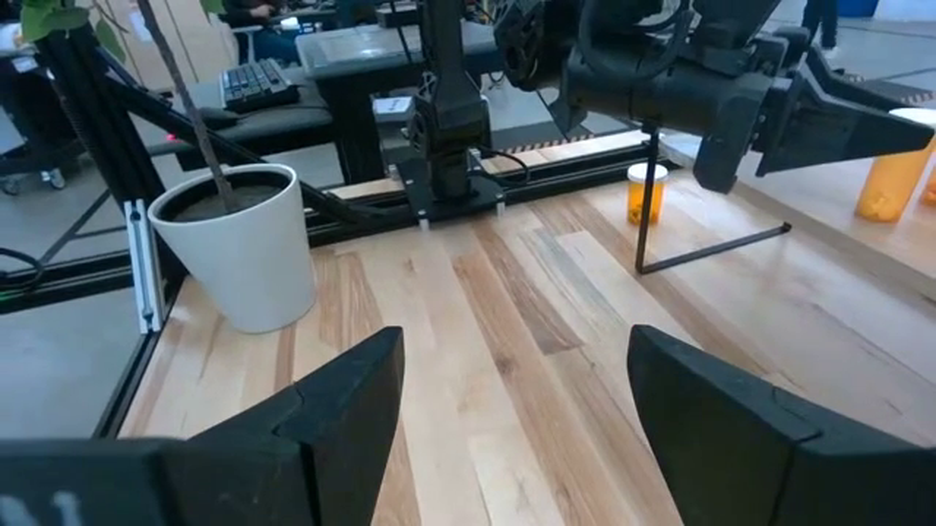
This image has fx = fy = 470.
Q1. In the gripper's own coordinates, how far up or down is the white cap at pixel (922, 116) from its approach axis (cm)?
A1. Up: 4.2 cm.

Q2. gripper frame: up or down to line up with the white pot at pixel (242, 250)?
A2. Down.

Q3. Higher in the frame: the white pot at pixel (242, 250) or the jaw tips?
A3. The white pot at pixel (242, 250).

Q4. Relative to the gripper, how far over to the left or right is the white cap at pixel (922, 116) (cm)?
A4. Right: 24.8 cm.

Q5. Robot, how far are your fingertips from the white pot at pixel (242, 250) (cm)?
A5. About 38.9 cm.

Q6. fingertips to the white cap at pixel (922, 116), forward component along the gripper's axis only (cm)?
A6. About 18.5 cm.

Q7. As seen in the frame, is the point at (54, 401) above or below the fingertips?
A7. Below.

